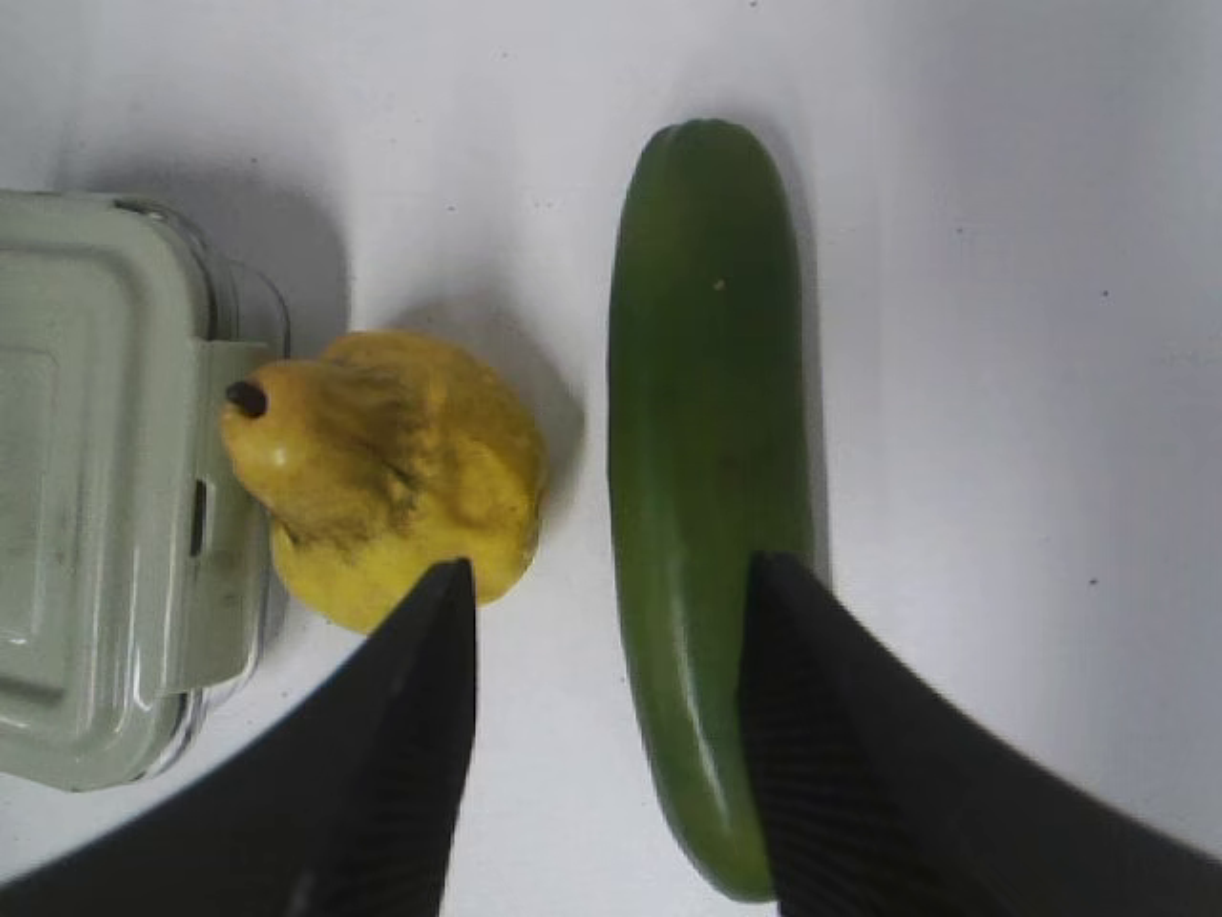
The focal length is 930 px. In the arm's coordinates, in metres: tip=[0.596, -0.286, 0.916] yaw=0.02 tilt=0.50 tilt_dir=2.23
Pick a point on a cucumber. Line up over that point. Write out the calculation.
Cucumber: at (703, 478)
Spot straight below the gripper: (717, 531)
Error right in the image ≈ -0.003 m
Error up in the image ≈ 0.011 m
Image right, in the arm's axes = (cos(yaw), sin(yaw)) = (cos(0.02), sin(0.02)) = (1.000, 0.020)
Image up, in the arm's axes = (-sin(yaw), cos(yaw)) = (-0.020, 1.000)
Move = error right × image right + error up × image up = -0.003 × (1.000, 0.020) + 0.011 × (-0.020, 1.000) = (-0.003, 0.011) m
Target = tip + move = (0.596, -0.286) + (-0.003, 0.011) = (0.593, -0.275) m
Length of the move = √((-0.003)² + 0.011²) = 0.011 m
Already lined up (within 0.02 m)? 0.011 < 0.02, so yes
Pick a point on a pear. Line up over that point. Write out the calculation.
Pear: at (390, 478)
Spot straight below the gripper: (717, 531)
Error right in the image ≈ -0.066 m
Error up in the image ≈ 0.012 m
Image right, in the arm's axes = (cos(yaw), sin(yaw)) = (cos(0.02), sin(0.02)) = (1.000, 0.020)
Image up, in the arm's axes = (-sin(yaw), cos(yaw)) = (-0.020, 1.000)
Move = error right × image right + error up × image up = -0.066 × (1.000, 0.020) + 0.012 × (-0.020, 1.000) = (-0.066, 0.011) m
Target = tip + move = (0.596, -0.286) + (-0.066, 0.011) = (0.530, -0.275) m
Length of the move = √((-0.066)² + 0.011²) = 0.067 m
Already lined up (within 0.02 m)? 0.067 ≥ 0.02, so no
